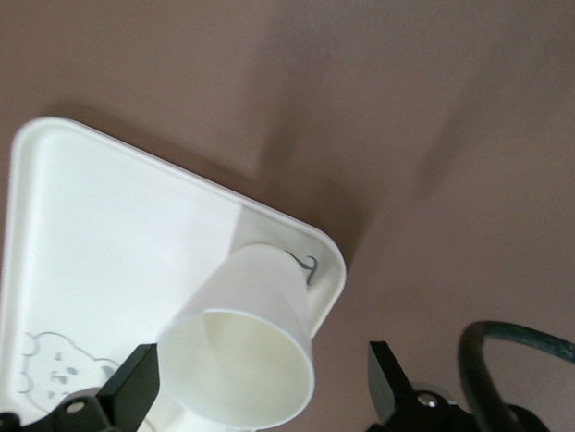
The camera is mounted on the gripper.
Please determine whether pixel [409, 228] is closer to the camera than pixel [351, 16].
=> no
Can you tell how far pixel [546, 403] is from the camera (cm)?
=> 25.6 cm
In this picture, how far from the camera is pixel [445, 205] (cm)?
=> 21.0 cm
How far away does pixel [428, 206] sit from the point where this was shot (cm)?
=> 21.1 cm
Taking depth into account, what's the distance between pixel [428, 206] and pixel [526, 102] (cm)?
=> 7.2 cm
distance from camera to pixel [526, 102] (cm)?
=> 18.4 cm
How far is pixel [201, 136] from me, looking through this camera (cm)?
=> 21.2 cm
